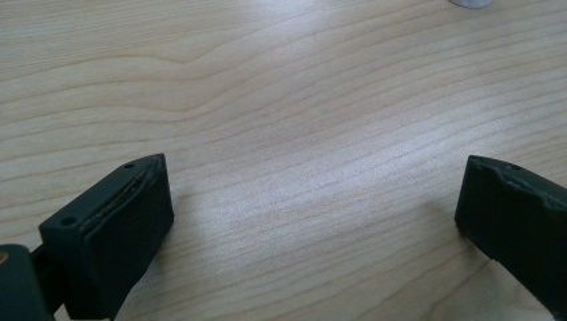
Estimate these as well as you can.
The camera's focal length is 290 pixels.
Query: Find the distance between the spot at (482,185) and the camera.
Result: The distance between the lens and the spot at (482,185) is 7.3 cm.
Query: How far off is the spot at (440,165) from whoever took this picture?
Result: The spot at (440,165) has a depth from the camera of 10.4 cm.
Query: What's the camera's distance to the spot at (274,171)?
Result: Seen from the camera, the spot at (274,171) lies at a depth of 10.3 cm.
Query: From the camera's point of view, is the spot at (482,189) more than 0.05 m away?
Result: Yes.
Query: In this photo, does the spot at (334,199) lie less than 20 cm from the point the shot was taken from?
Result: Yes.
